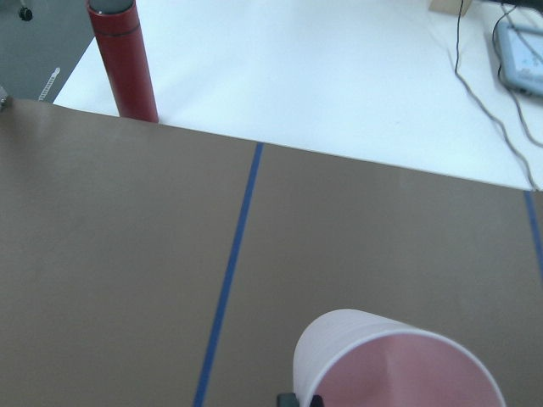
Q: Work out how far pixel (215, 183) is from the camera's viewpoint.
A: About 53 cm.
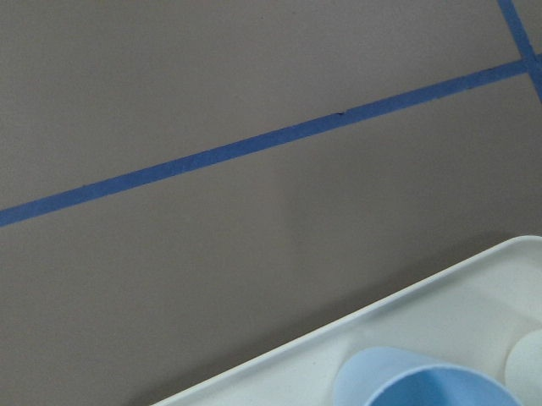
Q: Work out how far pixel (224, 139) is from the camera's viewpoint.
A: About 25 cm.
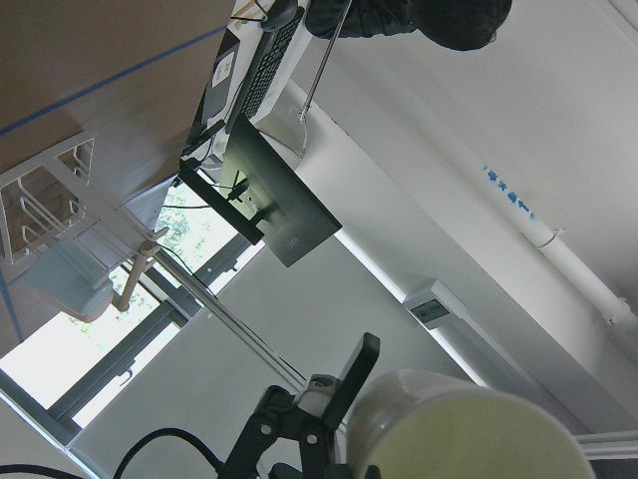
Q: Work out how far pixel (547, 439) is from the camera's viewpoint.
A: About 24 cm.
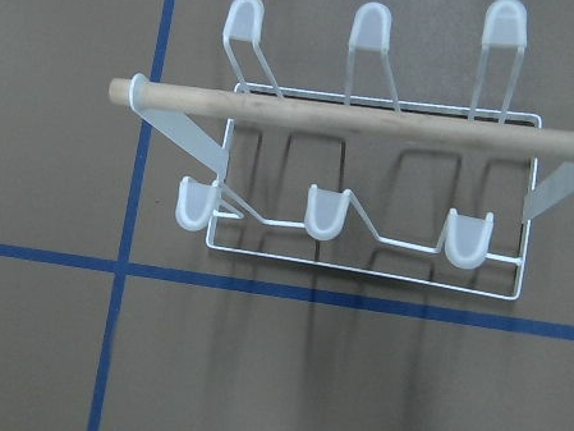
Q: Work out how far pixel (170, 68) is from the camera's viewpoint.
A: About 49 cm.
